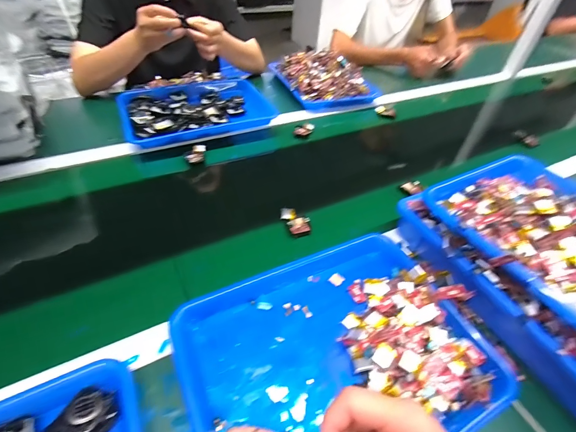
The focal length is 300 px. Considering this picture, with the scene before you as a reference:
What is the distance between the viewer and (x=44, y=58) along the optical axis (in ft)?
3.661

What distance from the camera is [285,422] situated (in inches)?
12.08

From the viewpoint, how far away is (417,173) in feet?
4.613

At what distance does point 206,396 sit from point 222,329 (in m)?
0.072

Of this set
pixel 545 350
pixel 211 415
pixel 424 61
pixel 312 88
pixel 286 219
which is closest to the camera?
pixel 211 415

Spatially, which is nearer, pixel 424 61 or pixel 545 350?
pixel 545 350

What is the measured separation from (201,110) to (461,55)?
86.4 cm

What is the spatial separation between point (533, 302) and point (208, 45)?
0.756 metres

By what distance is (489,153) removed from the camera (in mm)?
1210

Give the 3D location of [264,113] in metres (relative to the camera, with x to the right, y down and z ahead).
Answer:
(-0.056, -0.245, 0.721)

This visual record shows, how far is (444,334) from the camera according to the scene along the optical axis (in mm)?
361

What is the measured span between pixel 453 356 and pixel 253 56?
2.731 ft

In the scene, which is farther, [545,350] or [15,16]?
[15,16]

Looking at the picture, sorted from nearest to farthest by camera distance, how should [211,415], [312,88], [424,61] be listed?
1. [211,415]
2. [312,88]
3. [424,61]

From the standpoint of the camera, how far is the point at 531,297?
357mm

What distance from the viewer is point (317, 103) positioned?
0.783 m

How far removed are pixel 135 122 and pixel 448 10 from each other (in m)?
1.192

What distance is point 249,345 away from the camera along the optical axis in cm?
35.4

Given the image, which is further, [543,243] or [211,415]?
[543,243]

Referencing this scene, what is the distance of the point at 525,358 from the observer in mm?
363

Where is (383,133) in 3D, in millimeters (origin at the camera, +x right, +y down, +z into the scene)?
(432, -371, 1364)

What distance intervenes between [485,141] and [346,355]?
116.7 centimetres

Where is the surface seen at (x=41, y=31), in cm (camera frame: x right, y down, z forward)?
(-89.9, -67.5, 110.2)
